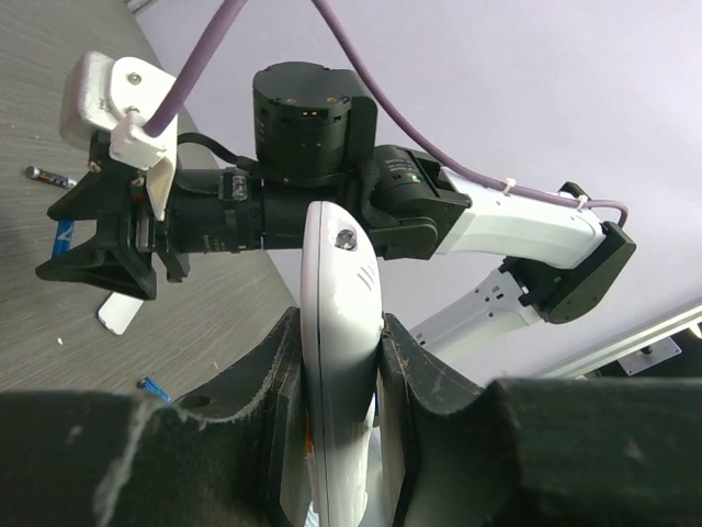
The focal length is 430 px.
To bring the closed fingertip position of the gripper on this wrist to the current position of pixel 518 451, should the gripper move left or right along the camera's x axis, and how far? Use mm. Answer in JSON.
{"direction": "right", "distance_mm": 16}

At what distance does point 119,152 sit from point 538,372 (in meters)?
0.861

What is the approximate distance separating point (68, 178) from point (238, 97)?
48.3 centimetres

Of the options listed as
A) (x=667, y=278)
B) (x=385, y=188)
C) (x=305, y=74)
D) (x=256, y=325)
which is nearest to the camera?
(x=305, y=74)

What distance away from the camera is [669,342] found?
0.865 m

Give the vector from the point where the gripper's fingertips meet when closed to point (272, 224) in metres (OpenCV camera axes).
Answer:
(-0.048, -0.045, 0.132)

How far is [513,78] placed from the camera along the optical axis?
76.9cm

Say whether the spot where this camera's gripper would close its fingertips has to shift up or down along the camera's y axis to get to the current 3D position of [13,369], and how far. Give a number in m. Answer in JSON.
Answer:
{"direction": "down", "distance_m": 0.047}

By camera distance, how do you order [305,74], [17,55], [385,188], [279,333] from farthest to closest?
1. [17,55]
2. [385,188]
3. [305,74]
4. [279,333]

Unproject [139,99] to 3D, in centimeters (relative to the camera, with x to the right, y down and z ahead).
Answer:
(-9.9, -7.8, 20.0)

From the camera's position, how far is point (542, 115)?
0.775 metres

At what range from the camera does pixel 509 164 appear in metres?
0.794

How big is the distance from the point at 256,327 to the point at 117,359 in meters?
0.271

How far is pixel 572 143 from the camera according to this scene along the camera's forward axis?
77.9cm

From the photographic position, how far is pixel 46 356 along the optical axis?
29.4cm

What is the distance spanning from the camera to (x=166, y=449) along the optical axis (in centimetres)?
3.9

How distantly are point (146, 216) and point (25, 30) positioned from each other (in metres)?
0.384

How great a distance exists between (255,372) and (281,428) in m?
0.019

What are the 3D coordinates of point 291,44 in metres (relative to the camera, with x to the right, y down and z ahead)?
(-0.112, -0.406, 0.785)

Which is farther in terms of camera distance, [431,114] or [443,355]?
[431,114]

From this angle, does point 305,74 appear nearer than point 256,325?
Yes

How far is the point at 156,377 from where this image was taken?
0.382 meters

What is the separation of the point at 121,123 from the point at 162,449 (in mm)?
188

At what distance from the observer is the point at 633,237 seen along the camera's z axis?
79.8 cm

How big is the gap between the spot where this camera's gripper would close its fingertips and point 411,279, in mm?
704

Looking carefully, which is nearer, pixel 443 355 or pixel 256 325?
pixel 443 355

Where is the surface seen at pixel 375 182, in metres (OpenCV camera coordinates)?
(0.016, -0.056, 0.292)
